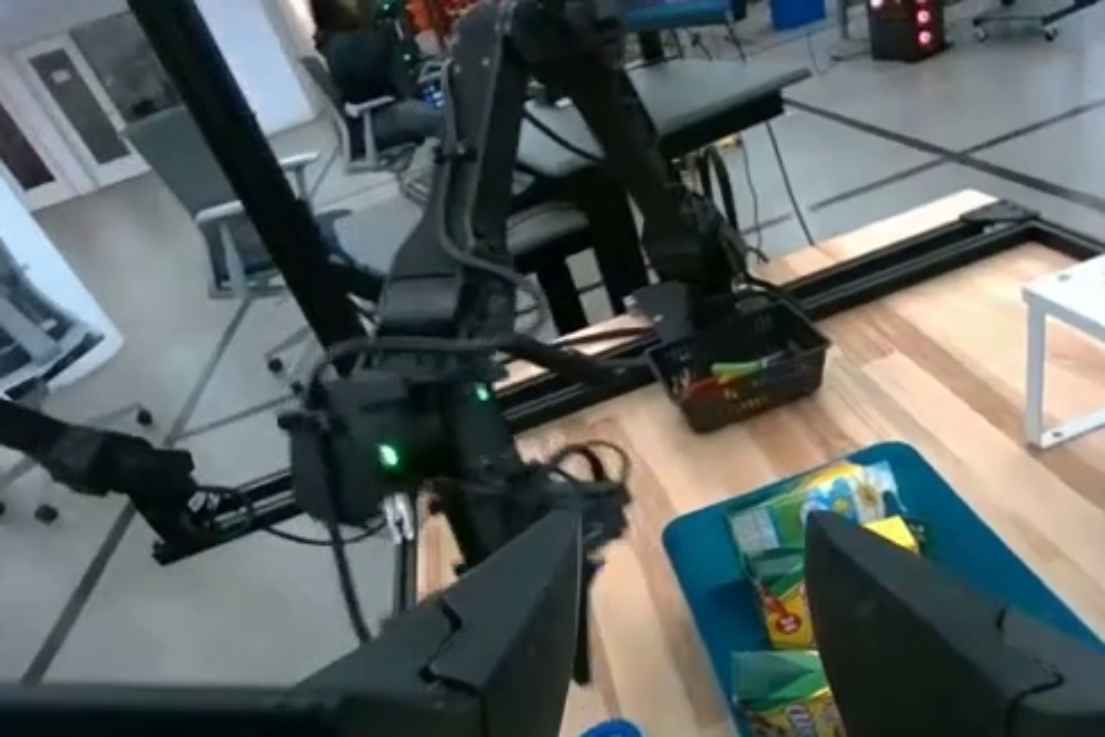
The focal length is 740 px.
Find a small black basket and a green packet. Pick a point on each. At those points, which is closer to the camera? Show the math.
Small black basket: at (771, 337), depth ~ 77.5 cm
Green packet: at (783, 692), depth ~ 38.1 cm
Comparison: 38.1 < 77.5
Closer to the camera: green packet
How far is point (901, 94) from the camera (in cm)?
434.0
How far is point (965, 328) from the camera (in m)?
0.726
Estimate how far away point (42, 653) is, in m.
2.184
